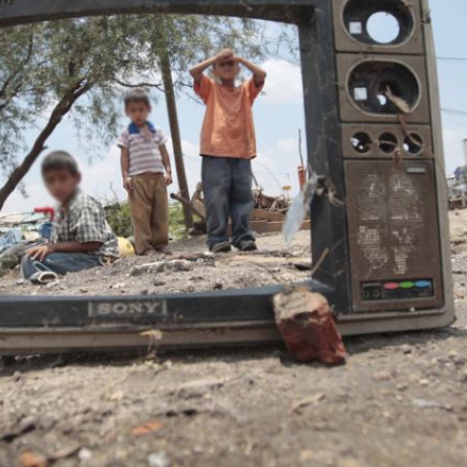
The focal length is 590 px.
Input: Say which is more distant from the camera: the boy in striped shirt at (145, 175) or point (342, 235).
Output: the boy in striped shirt at (145, 175)
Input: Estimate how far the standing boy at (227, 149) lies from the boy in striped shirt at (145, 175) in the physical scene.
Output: about 2.4 feet
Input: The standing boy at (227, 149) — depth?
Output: about 11.4 feet
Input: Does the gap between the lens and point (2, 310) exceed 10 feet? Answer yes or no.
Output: no
